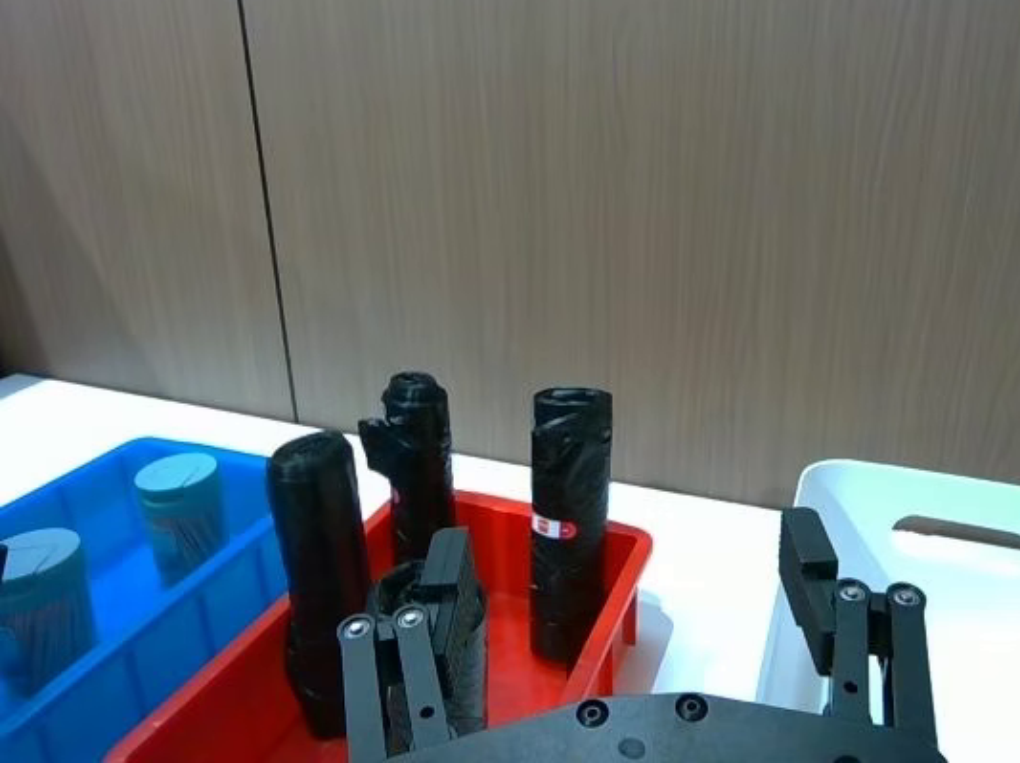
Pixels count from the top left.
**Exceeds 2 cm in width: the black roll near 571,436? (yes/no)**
yes

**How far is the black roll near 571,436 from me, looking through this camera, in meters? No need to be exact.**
approx. 0.41 m

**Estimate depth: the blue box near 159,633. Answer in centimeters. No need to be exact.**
approx. 39 cm

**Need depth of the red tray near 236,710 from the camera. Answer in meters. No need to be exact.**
approx. 0.36 m

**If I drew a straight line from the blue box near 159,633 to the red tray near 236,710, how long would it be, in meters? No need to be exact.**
approx. 0.07 m

